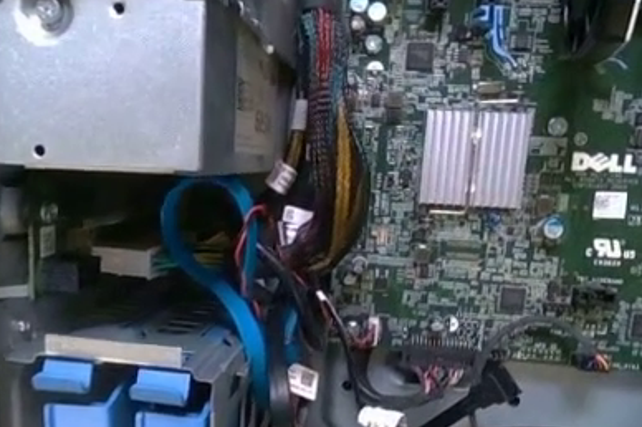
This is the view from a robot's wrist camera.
Input: Any idea how wide the silver heatsink is, in mm? Tell me briefly.
Output: Close to 43 millimetres.
Input: i need the depth for the silver heatsink
Answer in mm. Tell me briefly.
Output: Approximately 282 millimetres.
Input: Depth to the green motherboard, please. Answer in mm. Tell me briefly.
Output: 286 millimetres, roughly.
